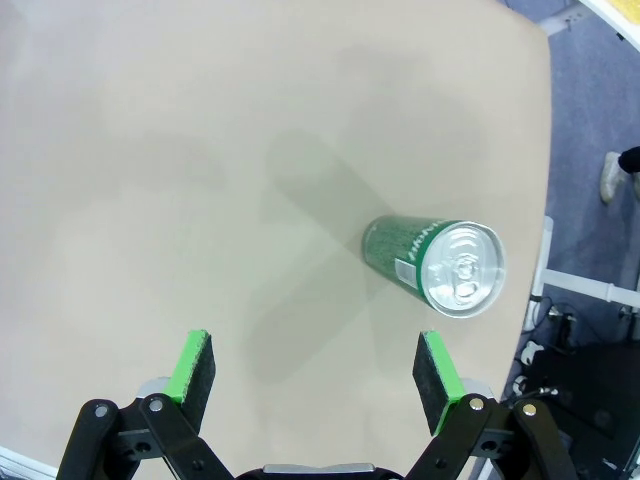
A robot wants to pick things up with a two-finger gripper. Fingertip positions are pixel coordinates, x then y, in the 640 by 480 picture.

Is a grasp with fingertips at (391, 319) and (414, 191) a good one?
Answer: Yes

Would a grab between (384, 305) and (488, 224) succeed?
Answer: Yes

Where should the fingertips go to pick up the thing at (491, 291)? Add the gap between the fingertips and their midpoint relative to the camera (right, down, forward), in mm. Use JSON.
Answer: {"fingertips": [[423, 321], [456, 204]], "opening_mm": 72, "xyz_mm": [71, 10, 208]}

